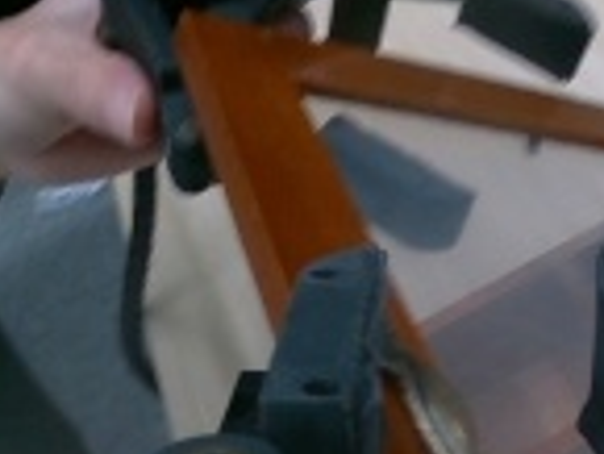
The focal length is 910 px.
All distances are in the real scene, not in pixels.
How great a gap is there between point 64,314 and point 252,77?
1499mm

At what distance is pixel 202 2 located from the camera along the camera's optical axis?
0.250 meters

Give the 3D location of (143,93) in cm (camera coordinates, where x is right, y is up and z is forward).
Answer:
(-4.1, 3.5, 24.9)

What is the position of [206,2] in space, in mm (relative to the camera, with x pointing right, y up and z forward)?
(-25, 60, 250)

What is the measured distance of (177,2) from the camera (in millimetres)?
251

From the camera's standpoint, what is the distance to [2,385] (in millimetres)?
559

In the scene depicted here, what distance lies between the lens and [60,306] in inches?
65.87

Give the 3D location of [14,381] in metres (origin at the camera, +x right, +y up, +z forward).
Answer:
(-0.171, -0.094, 0.567)

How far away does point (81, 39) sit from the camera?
0.896 ft

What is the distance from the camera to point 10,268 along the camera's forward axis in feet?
5.942

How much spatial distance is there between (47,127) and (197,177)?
97 mm

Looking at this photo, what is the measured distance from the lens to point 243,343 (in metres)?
0.423

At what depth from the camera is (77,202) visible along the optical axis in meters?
1.849

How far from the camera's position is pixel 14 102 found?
300 mm

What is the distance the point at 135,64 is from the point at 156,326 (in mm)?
223
